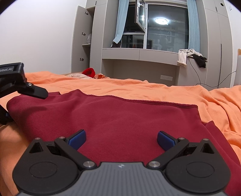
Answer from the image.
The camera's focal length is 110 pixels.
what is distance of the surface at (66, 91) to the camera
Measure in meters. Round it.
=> roughly 0.45 meters
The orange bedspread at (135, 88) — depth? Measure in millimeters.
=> roughly 506 millimeters
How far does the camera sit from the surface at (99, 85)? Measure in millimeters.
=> roughly 544 millimeters
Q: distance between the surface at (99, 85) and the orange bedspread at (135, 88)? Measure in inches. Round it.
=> roughly 7 inches
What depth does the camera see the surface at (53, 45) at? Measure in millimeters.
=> roughly 1435 millimeters
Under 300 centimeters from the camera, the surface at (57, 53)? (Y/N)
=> Y
